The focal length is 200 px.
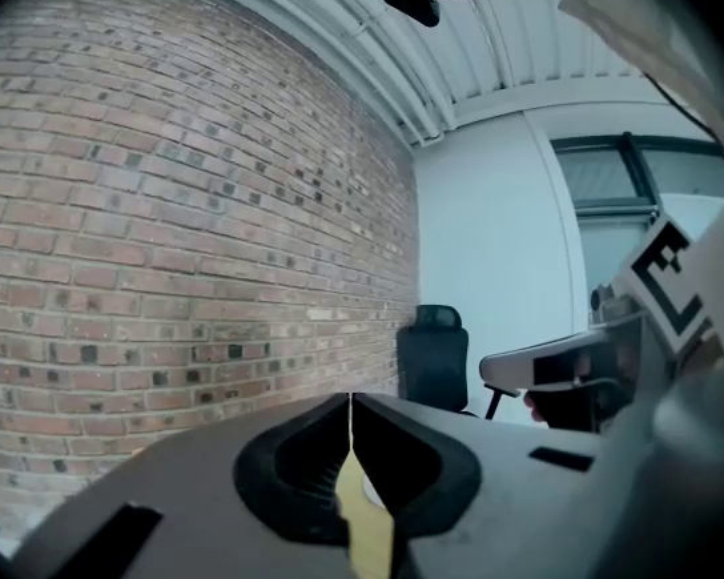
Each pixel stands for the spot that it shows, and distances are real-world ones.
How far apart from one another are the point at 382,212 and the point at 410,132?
103.9 cm

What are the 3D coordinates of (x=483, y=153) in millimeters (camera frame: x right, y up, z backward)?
(1000, 1099, -1331)

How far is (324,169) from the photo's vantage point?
80.0 cm

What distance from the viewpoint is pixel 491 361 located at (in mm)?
146

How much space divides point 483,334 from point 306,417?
4.820ft

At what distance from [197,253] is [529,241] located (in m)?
1.707

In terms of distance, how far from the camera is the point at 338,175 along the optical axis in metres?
0.874

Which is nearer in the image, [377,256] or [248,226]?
[248,226]

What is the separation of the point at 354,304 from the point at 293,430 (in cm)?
86.5

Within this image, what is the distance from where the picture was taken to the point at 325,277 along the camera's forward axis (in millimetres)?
789

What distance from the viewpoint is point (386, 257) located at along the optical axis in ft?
3.859

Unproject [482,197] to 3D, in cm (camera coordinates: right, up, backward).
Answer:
(91.3, 69.2, -133.4)

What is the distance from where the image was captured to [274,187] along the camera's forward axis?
614mm

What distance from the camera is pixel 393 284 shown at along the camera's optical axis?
1.220 meters

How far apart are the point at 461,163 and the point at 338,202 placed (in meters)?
1.290

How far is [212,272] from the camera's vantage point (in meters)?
0.458

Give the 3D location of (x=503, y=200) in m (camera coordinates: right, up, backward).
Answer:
(1.032, 0.646, -1.239)

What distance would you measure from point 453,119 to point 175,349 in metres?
2.039

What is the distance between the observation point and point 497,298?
4.008 ft

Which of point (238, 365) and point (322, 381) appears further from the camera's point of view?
point (322, 381)

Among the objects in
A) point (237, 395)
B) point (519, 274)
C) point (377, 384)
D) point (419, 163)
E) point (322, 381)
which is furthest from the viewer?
point (419, 163)

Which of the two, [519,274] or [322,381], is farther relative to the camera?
[519,274]

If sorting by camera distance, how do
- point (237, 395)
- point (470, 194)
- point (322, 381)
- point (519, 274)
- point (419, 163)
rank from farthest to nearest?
1. point (419, 163)
2. point (470, 194)
3. point (519, 274)
4. point (322, 381)
5. point (237, 395)
